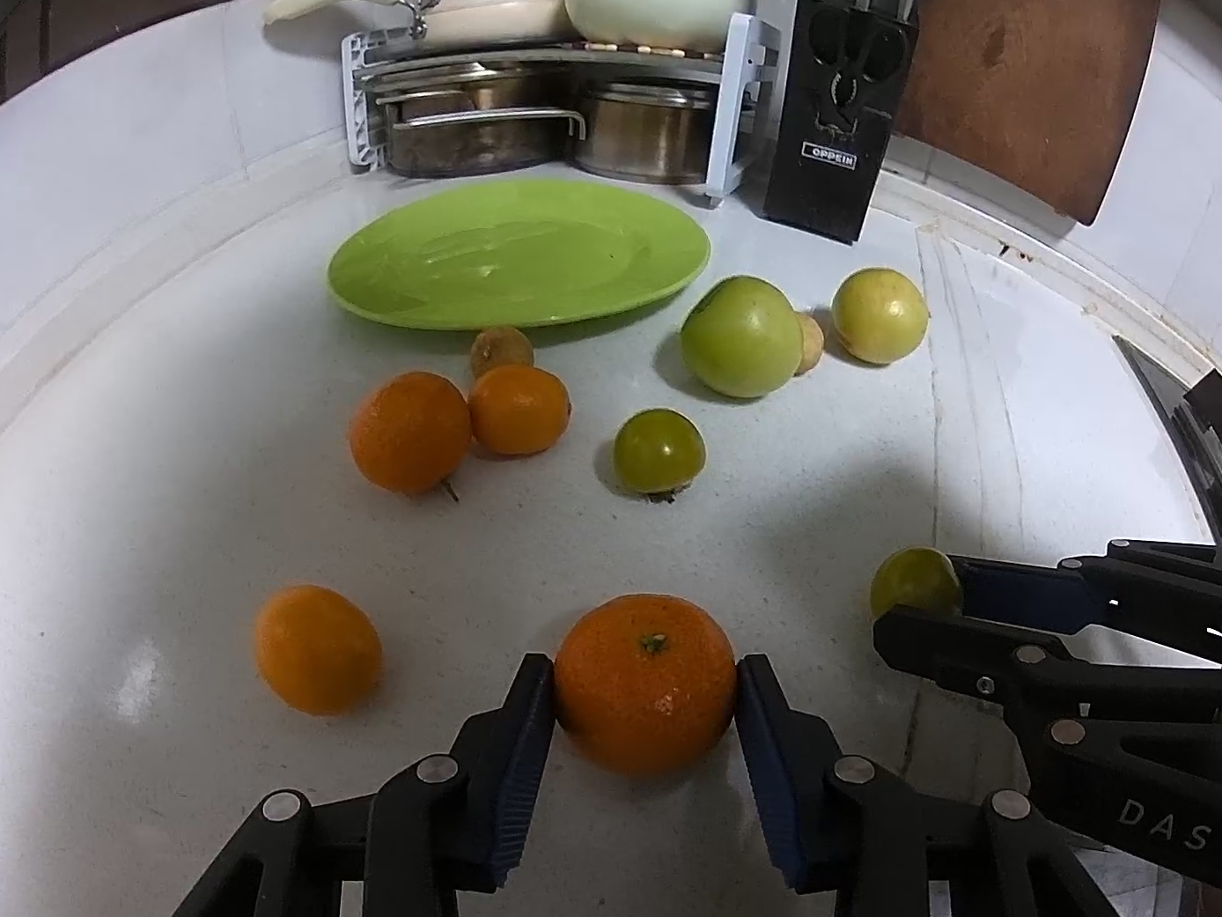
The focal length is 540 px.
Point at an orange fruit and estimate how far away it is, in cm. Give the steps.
Pixel: (643, 673)
Edge pixels: (555, 684), (735, 684)
Apparent size = 735 - 555 = 180 px
Physical size ≈ 3.7 cm
Depth = focal length × physical size / apparent size = 540 × 3.7 / 180 = 11.1 cm
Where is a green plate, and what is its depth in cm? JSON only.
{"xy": [511, 252], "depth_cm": 28.5}
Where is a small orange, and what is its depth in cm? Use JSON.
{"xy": [520, 407], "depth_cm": 16.9}
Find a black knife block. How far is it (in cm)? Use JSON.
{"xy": [834, 85], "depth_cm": 27.5}
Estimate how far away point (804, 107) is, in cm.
30.4
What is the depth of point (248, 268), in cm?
28.9
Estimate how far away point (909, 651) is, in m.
0.13
